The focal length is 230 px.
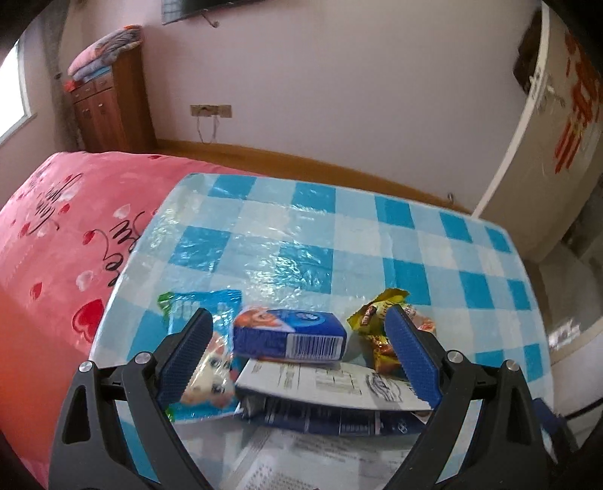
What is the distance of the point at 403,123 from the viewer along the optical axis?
1030mm

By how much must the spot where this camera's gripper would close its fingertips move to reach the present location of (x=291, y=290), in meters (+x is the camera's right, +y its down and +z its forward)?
(-0.006, 0.006, 0.082)

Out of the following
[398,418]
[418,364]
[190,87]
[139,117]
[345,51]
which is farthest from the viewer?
[139,117]

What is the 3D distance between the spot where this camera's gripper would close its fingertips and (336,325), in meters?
0.03

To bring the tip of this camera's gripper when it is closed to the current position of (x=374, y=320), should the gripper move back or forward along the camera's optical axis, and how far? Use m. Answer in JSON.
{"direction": "forward", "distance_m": 0.033}

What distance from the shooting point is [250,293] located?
20.7 centimetres

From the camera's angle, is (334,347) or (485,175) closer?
(334,347)

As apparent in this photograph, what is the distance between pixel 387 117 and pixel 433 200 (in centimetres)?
62.2

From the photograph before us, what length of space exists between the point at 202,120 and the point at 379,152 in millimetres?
1205

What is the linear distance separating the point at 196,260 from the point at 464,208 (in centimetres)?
162.0

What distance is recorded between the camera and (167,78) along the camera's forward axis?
3.691 ft

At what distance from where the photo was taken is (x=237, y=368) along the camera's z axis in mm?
139

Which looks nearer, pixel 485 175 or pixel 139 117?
pixel 485 175

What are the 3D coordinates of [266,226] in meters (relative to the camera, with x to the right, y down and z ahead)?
(-0.036, -0.022, 0.260)

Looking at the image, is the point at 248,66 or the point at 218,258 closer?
the point at 218,258

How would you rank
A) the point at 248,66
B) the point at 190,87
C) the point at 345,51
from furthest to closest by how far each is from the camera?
the point at 190,87 > the point at 248,66 > the point at 345,51

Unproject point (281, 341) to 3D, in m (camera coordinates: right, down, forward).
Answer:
(-0.010, 0.058, 0.132)

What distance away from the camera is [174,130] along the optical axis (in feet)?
4.80

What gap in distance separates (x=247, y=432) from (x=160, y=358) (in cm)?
11.6

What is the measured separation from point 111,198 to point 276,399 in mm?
602

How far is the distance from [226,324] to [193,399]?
0.211ft

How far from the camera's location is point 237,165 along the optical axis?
4.700 ft

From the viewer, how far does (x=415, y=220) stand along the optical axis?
29.7 cm

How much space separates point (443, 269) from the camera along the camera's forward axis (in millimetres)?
246

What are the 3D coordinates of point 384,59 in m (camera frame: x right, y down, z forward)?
(0.422, -0.914, 0.796)

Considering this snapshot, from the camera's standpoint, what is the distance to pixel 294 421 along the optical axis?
0.346 ft

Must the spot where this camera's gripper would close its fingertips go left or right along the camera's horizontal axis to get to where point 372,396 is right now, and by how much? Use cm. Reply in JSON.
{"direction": "right", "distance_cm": 4.5}
